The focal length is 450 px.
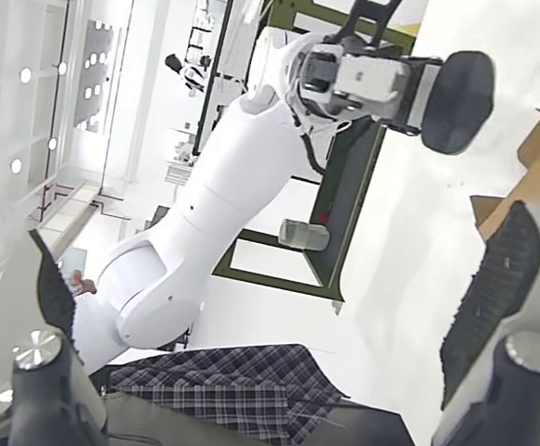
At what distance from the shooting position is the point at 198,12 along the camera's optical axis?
236.77 inches

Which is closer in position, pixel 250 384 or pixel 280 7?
pixel 250 384

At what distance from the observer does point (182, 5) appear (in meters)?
6.135

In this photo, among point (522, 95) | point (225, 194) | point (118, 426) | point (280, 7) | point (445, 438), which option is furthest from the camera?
point (280, 7)

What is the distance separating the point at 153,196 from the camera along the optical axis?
6742 millimetres

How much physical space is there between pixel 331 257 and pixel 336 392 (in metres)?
0.452

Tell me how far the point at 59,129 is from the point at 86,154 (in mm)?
567

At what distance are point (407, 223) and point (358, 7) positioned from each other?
29.2 cm

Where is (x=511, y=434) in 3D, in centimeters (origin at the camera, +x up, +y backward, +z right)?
(-3.1, -6.4, 3.6)

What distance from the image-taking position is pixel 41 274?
0.100 metres

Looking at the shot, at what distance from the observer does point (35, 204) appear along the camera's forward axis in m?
6.808

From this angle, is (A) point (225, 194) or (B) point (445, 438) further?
(A) point (225, 194)

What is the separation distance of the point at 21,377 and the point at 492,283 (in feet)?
0.288

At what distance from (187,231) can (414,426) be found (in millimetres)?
319

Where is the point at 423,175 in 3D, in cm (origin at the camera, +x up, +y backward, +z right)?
(5.9, -53.0, 18.2)

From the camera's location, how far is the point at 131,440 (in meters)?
0.707

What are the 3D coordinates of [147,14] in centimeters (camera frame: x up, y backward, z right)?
(301.1, -624.5, -180.3)

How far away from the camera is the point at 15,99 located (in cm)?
608.6

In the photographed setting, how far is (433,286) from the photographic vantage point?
1.548 feet

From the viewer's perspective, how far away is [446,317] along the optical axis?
44.1cm

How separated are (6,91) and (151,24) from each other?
2.175 meters

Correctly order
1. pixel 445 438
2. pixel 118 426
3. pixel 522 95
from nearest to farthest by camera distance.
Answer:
pixel 445 438 → pixel 522 95 → pixel 118 426
